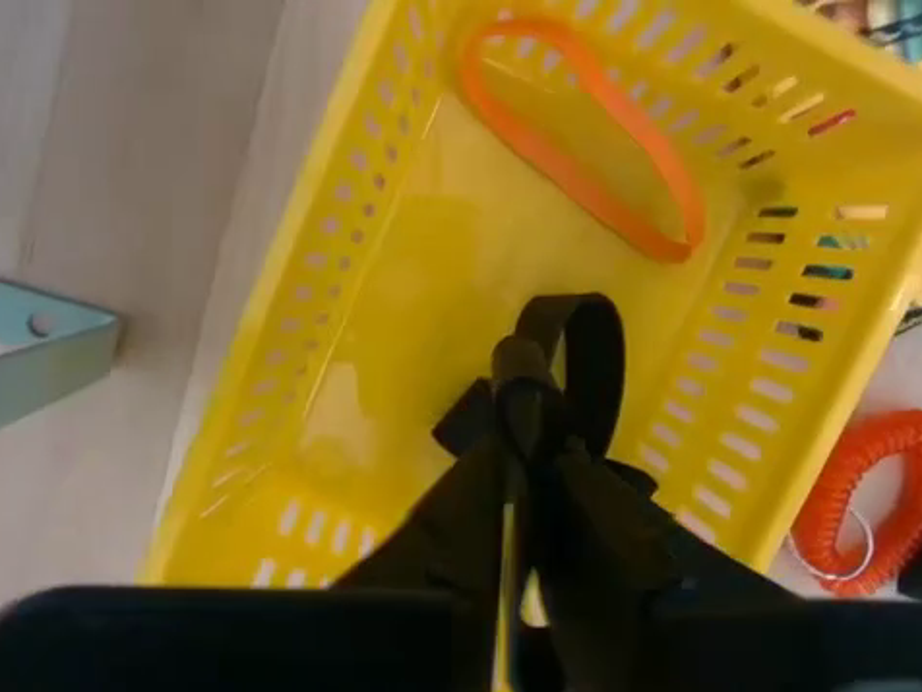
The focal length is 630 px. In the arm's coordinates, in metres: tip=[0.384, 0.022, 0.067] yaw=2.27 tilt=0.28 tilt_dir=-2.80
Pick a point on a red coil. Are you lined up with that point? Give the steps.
Red coil: at (868, 493)
Spot straight below the gripper: (482, 419)
Offset right in the picture ≈ 0.116 m
Offset up in the picture ≈ -0.028 m
Picture right, in the arm's axes = (cos(yaw), sin(yaw)) = (cos(2.27), sin(2.27)) = (-0.644, 0.765)
Picture up, in the arm's axes = (-sin(yaw), cos(yaw)) = (-0.765, -0.644)
Move = offset right × picture right + offset up × picture up = 0.116 × (-0.644, 0.765) + (-0.028) × (-0.765, -0.644) = (-0.053, 0.107) m
New position = tip + move = (0.384, 0.022) + (-0.053, 0.107) = (0.331, 0.129) m
Distance to move = √((-0.053)² + 0.107²) = 0.119 m
Lined up (within 0.02 m)? 0.119 ≥ 0.02, so no
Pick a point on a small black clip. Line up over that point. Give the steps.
Small black clip: at (568, 359)
Spot straight below the gripper: (482, 419)
Offset right in the picture ≈ 0.021 m
Offset up in the picture ≈ 0.014 m
Picture right, in the arm's axes = (cos(yaw), sin(yaw)) = (cos(2.27), sin(2.27)) = (-0.644, 0.765)
Picture up, in the arm's axes = (-sin(yaw), cos(yaw)) = (-0.765, -0.644)
Move = offset right × picture right + offset up × picture up = 0.021 × (-0.644, 0.765) + 0.014 × (-0.765, -0.644) = (-0.024, 0.007) m
New position = tip + move = (0.384, 0.022) + (-0.024, 0.007) = (0.360, 0.029) m
Distance to move = √((-0.024)² + 0.007²) = 0.025 m
Lined up before the move (within 0.02 m)? 0.025 ≥ 0.02, so no
